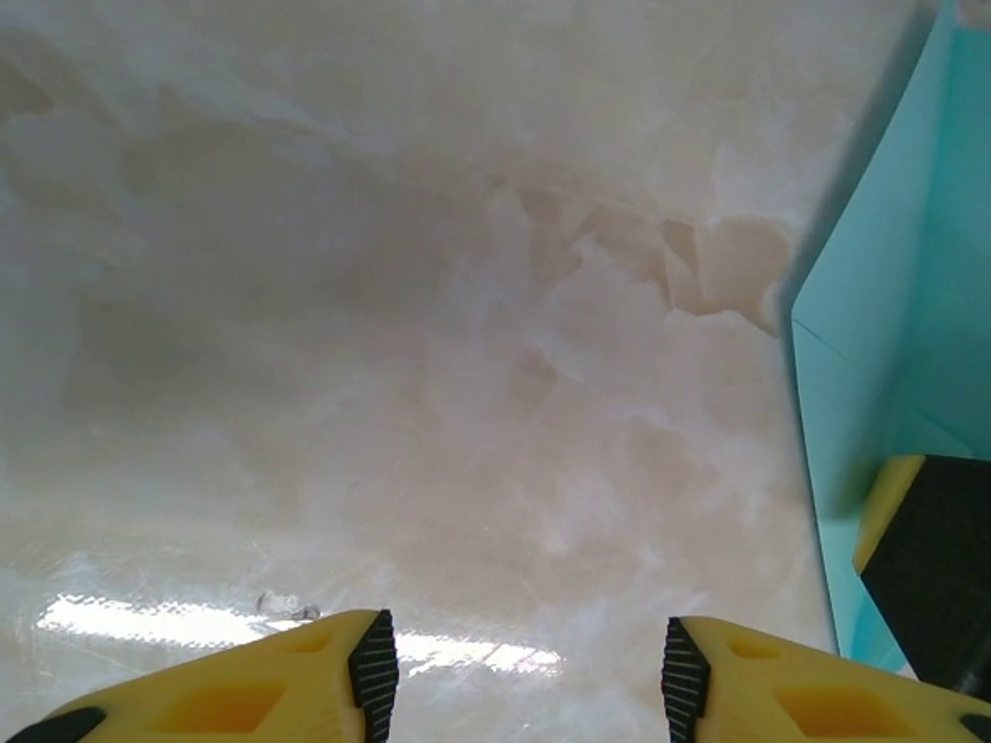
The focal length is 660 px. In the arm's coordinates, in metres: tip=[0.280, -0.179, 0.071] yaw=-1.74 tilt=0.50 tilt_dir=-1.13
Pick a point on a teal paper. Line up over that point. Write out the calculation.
Teal paper: pixel (933, 307)
Going straight down, the gripper lands at: (422, 514)
Error right in the picture ≈ 0.152 m
Error up in the picture ≈ 0.045 m
Picture right, in the arm's axes = (cos(yaw), sin(yaw)) = (cos(-1.74), sin(-1.74)) = (-0.168, -0.986)
Picture up, in the arm's axes = (-sin(yaw), cos(yaw)) = (0.986, -0.168)
Move = error right * picture right + error up * picture up = 0.152 * (-0.168, -0.986) + 0.045 * (0.986, -0.168) = (0.019, -0.157) m
New position = tip + move = (0.280, -0.179) + (0.019, -0.157) = (0.299, -0.336) m
Distance to move = sqrt(0.019^2 + (-0.157)^2) = 0.158 m
Lined up before the move (within 0.02 m)? 0.158 >= 0.02, so no
